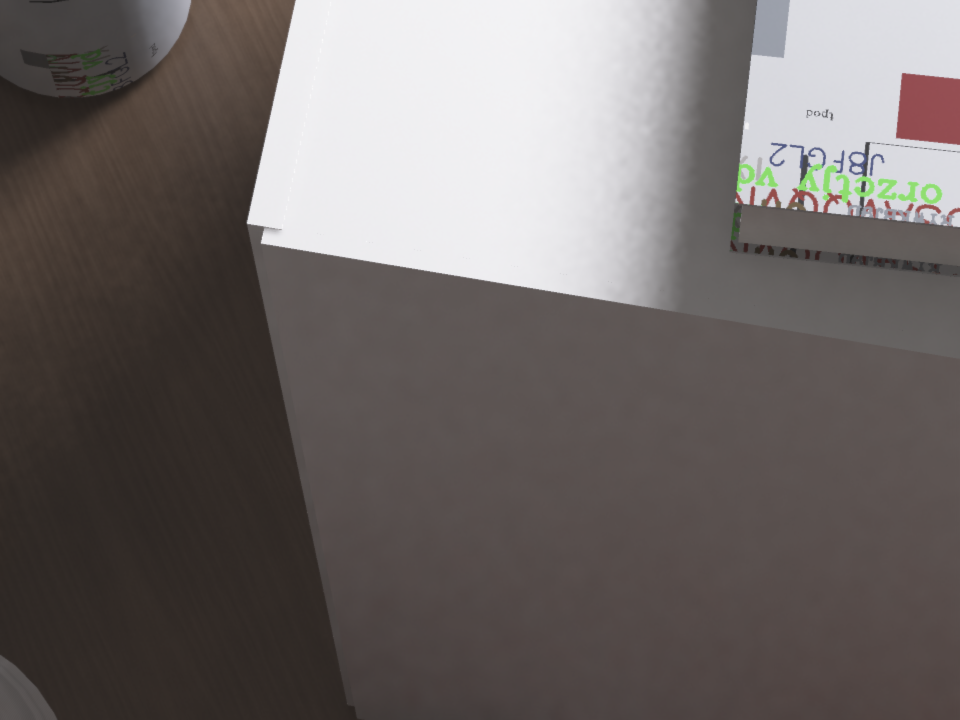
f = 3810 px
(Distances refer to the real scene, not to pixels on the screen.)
**Question:** how far apart point (805, 631) and point (300, 278)
Roughly is fine. Reply in plain English.
**Answer:** Between point (805, 631) and point (300, 278), the distance is 23 cm.

**Question:** From where this photo was taken, how far away is point (709, 110)? Roughly is fine. Reply in plain English.
**Answer:** The depth of point (709, 110) is 77 cm.

**Question:** How far does the camera sit from point (460, 198)? Roughly is fine. Reply in plain English.
**Answer:** Measured from the camera, point (460, 198) is 77 cm away.

**Question:** How much extra distance from the camera does point (306, 484) have compared with point (300, 278)? Roughly is fine. Reply in plain English.
**Answer:** From the camera, point (306, 484) is more distant than point (300, 278) by 15 cm.

